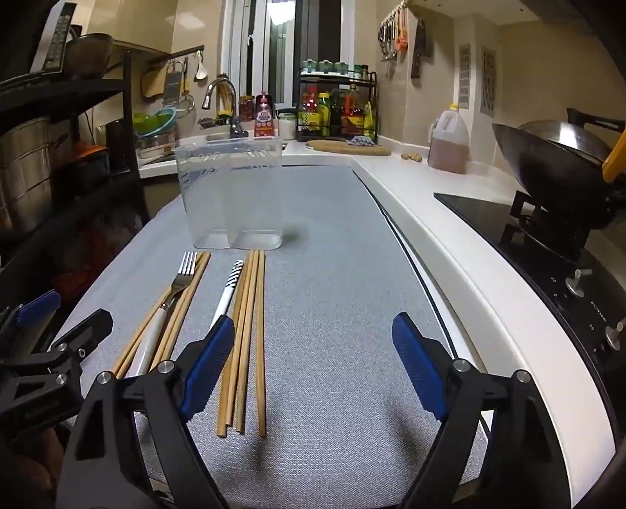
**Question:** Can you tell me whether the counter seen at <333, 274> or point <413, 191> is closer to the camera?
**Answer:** Of the two, the counter seen at <333, 274> and point <413, 191>, the one nearest the camera is the counter seen at <333, 274>.

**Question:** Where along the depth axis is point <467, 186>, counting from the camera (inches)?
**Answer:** Point <467, 186> appears at a camera distance of 21.4 inches.

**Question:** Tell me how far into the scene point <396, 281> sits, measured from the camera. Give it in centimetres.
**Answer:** Measured from the camera, point <396, 281> is 28.0 centimetres away.

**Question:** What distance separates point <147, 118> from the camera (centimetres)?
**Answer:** Point <147, 118> appears at a camera distance of 84.4 centimetres.

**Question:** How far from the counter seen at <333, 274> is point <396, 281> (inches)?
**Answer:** In the real scene, point <396, 281> and the counter seen at <333, 274> are separated by 3.1 inches, point to point.

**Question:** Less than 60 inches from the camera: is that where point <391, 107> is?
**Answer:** yes

